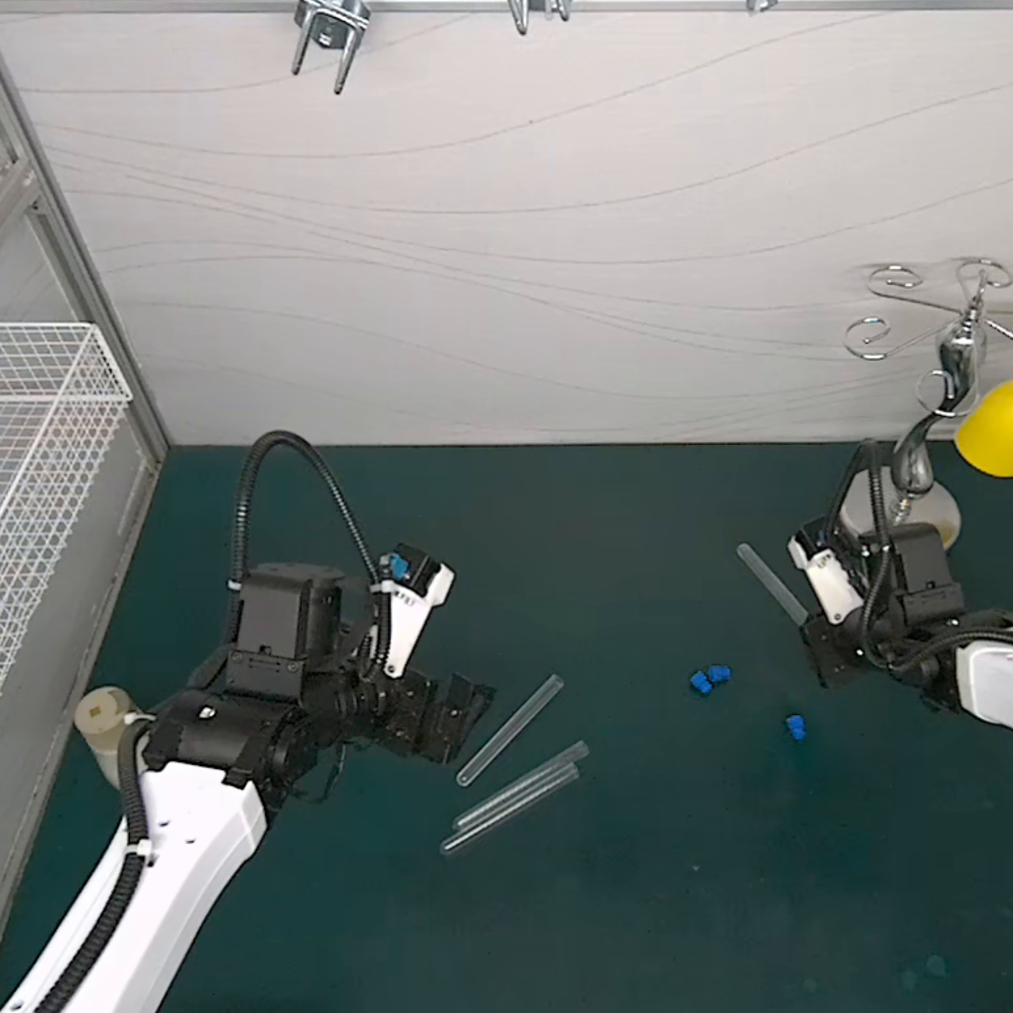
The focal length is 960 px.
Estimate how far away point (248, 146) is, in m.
0.945
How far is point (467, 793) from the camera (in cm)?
92.9
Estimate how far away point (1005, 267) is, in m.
1.021
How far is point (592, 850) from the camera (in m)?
0.902
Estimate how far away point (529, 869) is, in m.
0.896
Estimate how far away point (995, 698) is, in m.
0.656
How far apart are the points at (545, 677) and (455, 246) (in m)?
0.480
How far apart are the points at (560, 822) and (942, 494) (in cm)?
61.3
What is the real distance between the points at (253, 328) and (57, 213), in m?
0.228
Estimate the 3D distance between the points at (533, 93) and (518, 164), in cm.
6.8
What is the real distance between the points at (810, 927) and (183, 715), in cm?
58.7
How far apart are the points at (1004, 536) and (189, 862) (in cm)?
95.7
